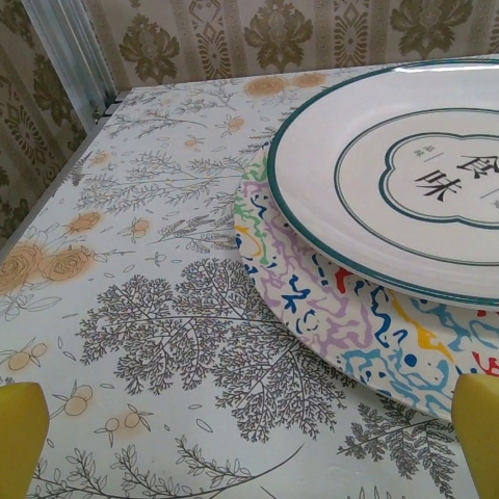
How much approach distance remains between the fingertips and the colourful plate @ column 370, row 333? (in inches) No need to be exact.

3 inches along the approach axis.

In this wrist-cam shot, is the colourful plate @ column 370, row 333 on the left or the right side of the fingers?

Right!

